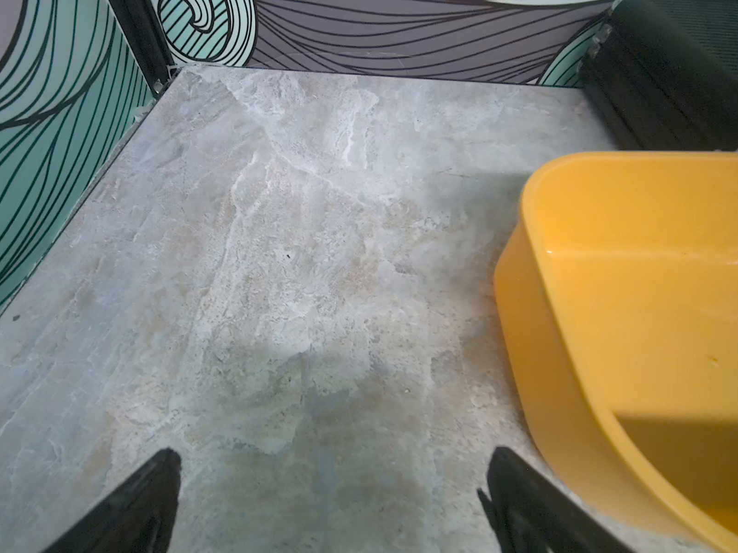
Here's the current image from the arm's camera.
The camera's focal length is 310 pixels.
Horizontal and vertical move so the jaws point at the yellow bin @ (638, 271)? Round it.
19 cm right and 1 cm up

After a 7.7 cm push forward along its pointing axis, is the end effector still shy of the yellow bin? Yes or no?
yes

